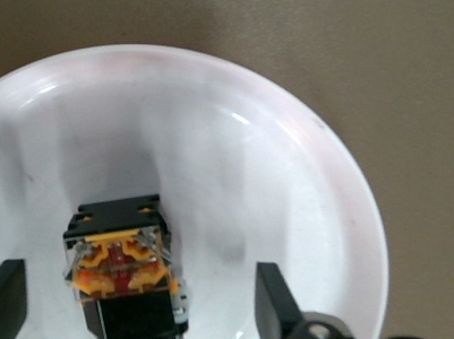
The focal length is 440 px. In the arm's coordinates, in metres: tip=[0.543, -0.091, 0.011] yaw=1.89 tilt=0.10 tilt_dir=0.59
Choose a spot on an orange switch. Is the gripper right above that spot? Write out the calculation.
Orange switch: pixel (127, 283)
Spot straight below the gripper: (144, 277)
Gap right in the picture ≈ -0.005 m
Gap up in the picture ≈ 0.009 m
Picture right, in the arm's axes = (cos(yaw), sin(yaw)) = (cos(1.89), sin(1.89)) = (-0.314, 0.949)
Picture up, in the arm's axes = (-sin(yaw), cos(yaw)) = (-0.949, -0.314)
Move = gap right * picture right + gap up * picture up = -0.005 * (-0.314, 0.949) + 0.009 * (-0.949, -0.314) = (-0.007, -0.008) m
Target = tip + move = (0.543, -0.091) + (-0.007, -0.008) = (0.536, -0.099) m
Length of the move = sqrt((-0.007)^2 + (-0.008)^2) = 0.011 m
Lined up (within 0.02 m)? 0.011 < 0.02, so yes
